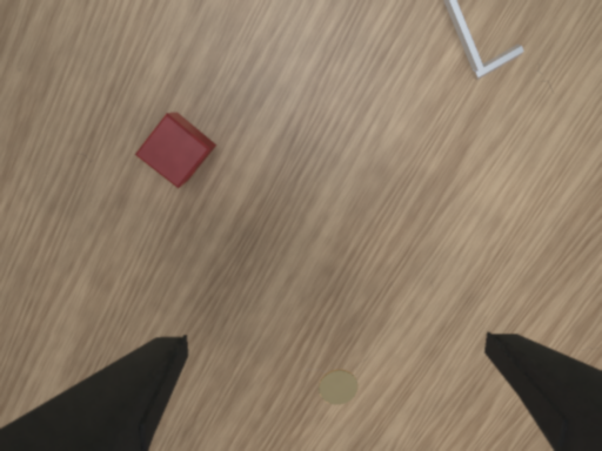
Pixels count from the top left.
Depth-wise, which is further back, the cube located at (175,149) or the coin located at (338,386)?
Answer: coin
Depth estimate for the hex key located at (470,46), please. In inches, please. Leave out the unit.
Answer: 8.4
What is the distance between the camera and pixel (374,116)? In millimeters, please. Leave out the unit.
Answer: 225
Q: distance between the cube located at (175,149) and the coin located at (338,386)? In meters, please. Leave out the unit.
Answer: 0.175
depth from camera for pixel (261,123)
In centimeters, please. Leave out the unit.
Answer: 22.2
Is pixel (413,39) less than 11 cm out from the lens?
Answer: No.
